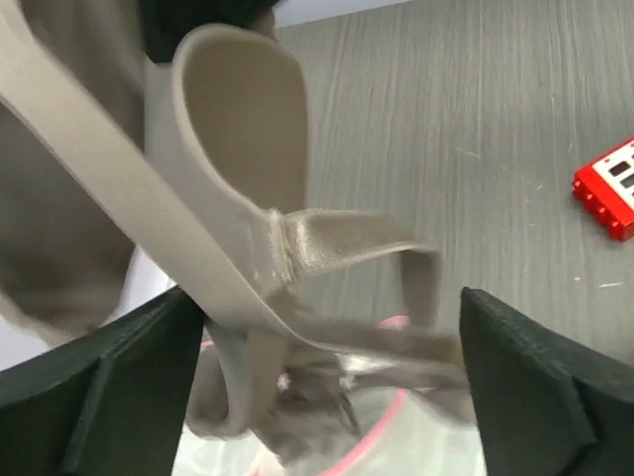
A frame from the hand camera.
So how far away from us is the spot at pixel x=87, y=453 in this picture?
8.3 cm

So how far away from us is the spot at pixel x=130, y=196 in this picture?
10.6 cm

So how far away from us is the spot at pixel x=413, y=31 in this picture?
63.8 cm

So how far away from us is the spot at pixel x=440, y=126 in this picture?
56.1 cm

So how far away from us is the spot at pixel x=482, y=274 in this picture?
47.0 cm

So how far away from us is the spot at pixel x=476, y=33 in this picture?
59.6 cm

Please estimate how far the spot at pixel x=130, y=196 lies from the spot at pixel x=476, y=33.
58.2 cm

